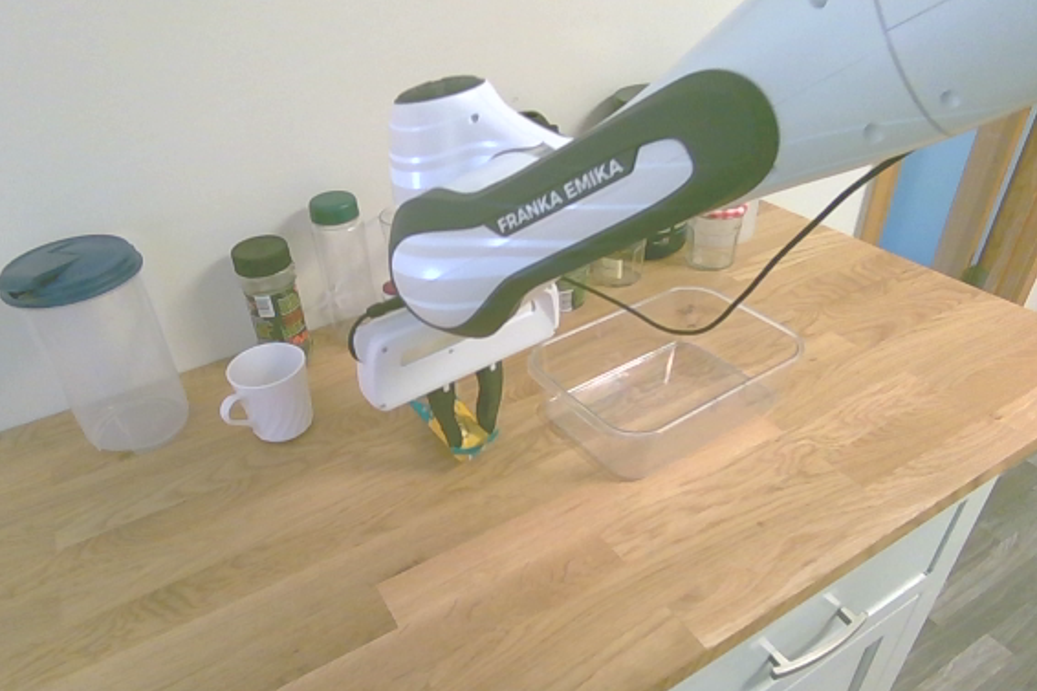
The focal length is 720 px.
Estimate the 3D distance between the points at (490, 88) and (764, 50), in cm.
23.3
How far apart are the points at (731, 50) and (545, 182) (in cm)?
10.4
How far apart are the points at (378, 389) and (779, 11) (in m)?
0.400
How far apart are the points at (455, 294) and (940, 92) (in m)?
0.254
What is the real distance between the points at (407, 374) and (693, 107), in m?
0.353
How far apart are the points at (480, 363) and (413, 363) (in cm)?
7.2
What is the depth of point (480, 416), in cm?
72.3
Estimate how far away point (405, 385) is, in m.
0.619
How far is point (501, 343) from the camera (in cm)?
65.6
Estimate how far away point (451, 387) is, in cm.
66.0
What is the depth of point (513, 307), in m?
0.429
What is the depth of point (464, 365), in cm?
64.5
